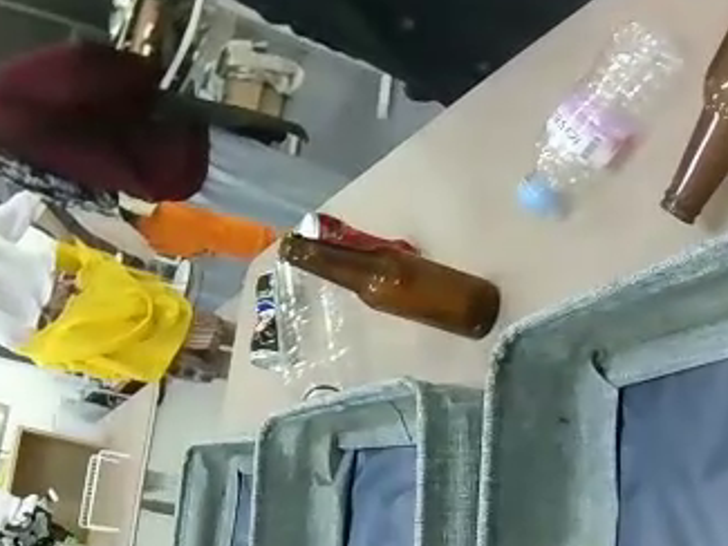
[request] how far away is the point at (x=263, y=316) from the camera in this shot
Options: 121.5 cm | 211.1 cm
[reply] 121.5 cm
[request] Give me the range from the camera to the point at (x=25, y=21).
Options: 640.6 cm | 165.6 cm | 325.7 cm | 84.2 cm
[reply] 640.6 cm
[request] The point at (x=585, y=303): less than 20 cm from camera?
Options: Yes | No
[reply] No
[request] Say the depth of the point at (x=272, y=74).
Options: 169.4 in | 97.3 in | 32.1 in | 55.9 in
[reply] 169.4 in
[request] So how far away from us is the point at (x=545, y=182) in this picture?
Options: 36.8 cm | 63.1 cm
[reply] 63.1 cm
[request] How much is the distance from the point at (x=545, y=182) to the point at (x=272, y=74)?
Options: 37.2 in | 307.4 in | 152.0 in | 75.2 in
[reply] 152.0 in
